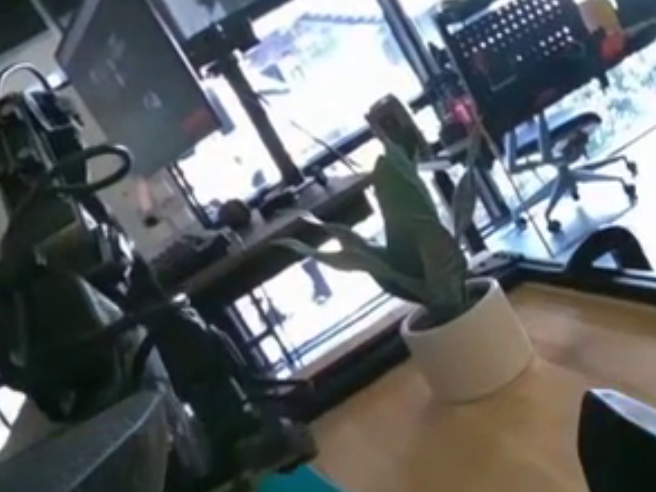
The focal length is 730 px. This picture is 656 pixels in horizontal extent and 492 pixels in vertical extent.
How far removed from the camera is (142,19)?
47.38 inches

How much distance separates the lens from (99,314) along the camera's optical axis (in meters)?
0.371

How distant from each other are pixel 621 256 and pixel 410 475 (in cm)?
31.8

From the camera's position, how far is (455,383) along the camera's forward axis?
632mm

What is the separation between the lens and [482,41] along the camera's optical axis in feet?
7.981

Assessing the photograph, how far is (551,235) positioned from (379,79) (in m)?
1.171

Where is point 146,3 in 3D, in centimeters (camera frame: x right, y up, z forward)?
(-28.8, 38.3, 117.1)

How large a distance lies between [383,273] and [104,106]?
1.089m

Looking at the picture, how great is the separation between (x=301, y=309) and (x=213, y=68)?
183.1 cm

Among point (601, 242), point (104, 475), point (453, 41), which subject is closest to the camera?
point (104, 475)

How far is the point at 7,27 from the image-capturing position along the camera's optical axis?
3653 mm

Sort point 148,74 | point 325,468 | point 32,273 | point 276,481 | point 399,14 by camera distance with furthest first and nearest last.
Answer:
point 399,14 > point 148,74 > point 325,468 > point 276,481 > point 32,273

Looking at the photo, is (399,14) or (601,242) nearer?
(601,242)

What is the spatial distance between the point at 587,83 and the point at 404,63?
1369 mm

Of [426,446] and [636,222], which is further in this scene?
[636,222]

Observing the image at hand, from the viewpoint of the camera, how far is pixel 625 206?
356.5cm

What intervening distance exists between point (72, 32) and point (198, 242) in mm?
545

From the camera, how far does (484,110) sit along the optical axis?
2419mm

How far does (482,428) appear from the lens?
580 millimetres

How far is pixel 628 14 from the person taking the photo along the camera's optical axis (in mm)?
2711

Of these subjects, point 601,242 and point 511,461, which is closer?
point 511,461

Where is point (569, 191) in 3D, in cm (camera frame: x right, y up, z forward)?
(126.2, 28.2, 387.1)

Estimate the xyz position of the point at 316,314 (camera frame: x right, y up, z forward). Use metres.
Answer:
(-0.054, -0.311, 3.274)
